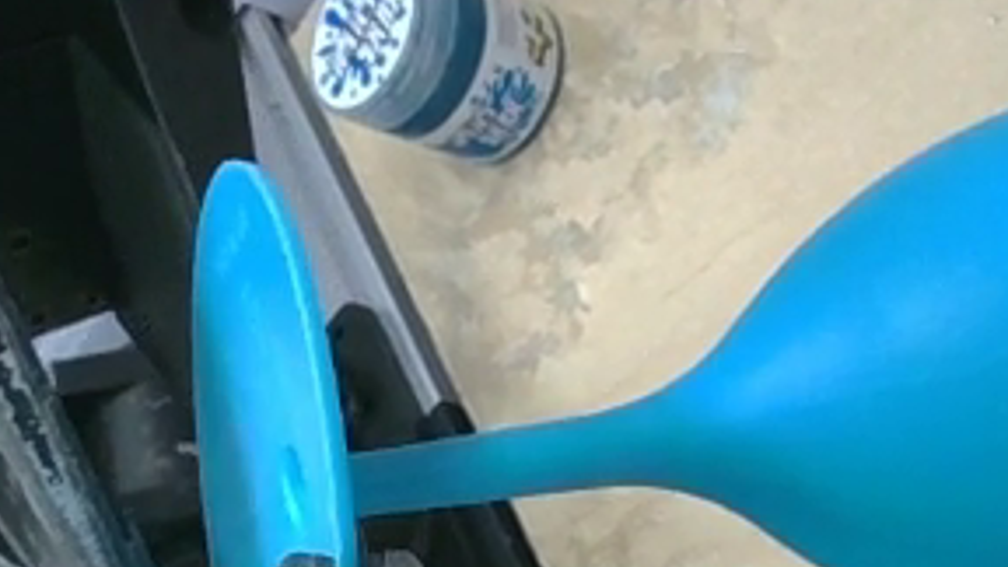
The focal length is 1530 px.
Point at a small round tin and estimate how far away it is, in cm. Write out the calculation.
Position in the image: (435, 54)
Opposite edges: (320, 15), (556, 94)
Size in the image = √((556 − 320)² + (94 − 15)²) = 249 px
Physical size ≈ 9.0 cm
Distance from the camera = focal length × physical size ÷ size in the image = 1530 × 9.0 ÷ 249 = 55.3 cm
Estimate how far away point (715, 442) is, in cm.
16.0
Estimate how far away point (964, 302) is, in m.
0.150
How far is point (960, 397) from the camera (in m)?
0.148
